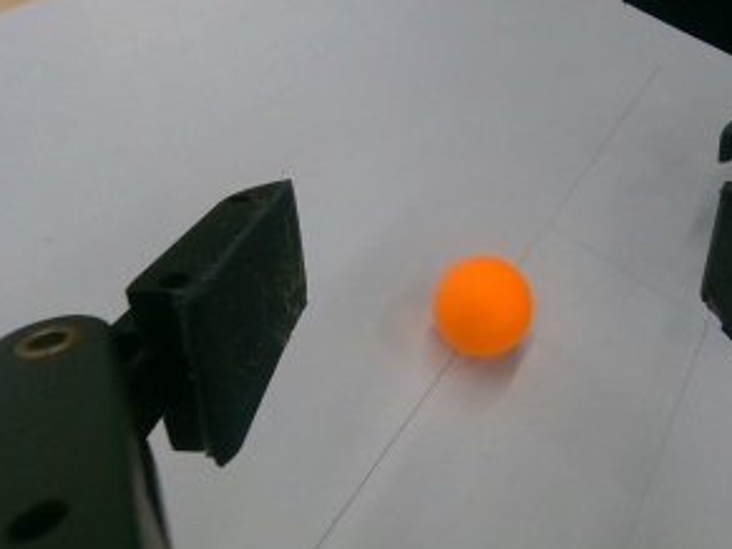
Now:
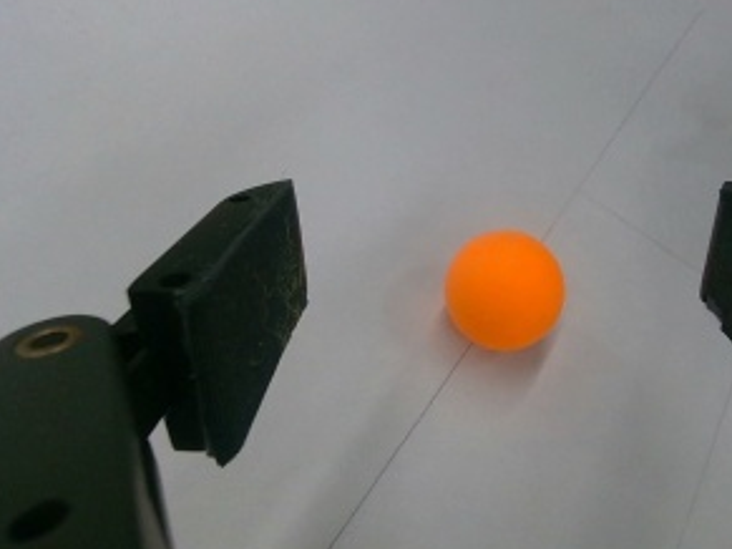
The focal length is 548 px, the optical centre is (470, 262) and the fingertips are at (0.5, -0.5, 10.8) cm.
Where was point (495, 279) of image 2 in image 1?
[473, 294]
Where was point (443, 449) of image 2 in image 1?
[431, 442]
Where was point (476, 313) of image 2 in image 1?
[460, 325]
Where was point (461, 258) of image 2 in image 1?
[445, 278]
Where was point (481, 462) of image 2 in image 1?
[464, 453]
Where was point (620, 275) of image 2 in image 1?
[586, 295]
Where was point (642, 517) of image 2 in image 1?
[604, 503]
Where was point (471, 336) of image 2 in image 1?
[456, 345]
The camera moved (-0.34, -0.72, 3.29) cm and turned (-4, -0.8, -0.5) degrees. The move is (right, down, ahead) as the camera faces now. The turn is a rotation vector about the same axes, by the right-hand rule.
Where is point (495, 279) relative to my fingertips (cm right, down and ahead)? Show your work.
Match in image 1: (473, 294)
Lens distortion: small
With the camera's turn undone = (473, 294) rotated by (4, 0.8, 0.5) degrees = (481, 256)
Shift in y = 256 − 279 = -23 px
Pixels from centre = 256 − 262 = -6 px
Depth = (focal length × move down − pixels from centre × move ahead) ÷ shift = (548 × (-0.72) − (-6) × 3.29) ÷ (-23) = (-394.56 − (-19.74)) ÷ (-23) = -374.82 ÷ (-23) = 16.3 cm
Right of the camera = (x − centre x) × depth ÷ focal length = (495 − 470) × 16.3 ÷ 548 = 0.7 cm
Down from the camera = (y − centre y) × depth ÷ focal length = (279 − 262) × 16.3 ÷ 548 = 0.5 cm
Offset = (right, down, depth) − fingertips = (0.7, 0.5, 16.3) − (0.5, -0.5, 10.8) = (0.2, 1.0, 5.5) cm
Between the fingers? no
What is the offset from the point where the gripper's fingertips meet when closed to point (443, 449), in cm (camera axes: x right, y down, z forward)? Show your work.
Match in image 1: (431, 442)
Lens distortion: small
With the camera's turn undone = (431, 442) rotated by (4, 0.8, 0.5) degrees = (438, 400)
Shift in y = 400 − 449 = -49 px
Pixels from centre = 400 − 262 = 138 px
Depth = (focal length × move down − pixels from centre × move ahead) ÷ shift = (548 × (-0.72) − 138 × 3.29) ÷ (-49) = (-394.56 − 454.02) ÷ (-49) = -848.58 ÷ (-49) = 17.3 cm
Right of the camera = (x − centre x) × depth ÷ focal length = (443 − 470) × 17.3 ÷ 548 = -0.9 cm
Down from the camera = (y − centre y) × depth ÷ focal length = (449 − 262) × 17.3 ÷ 548 = 5.9 cm
Offset = (right, down, depth) − fingertips = (-0.9, 5.9, 17.3) − (0.5, -0.5, 10.8) = (-1.4, 6.4, 6.5) cm
Between the fingers? no
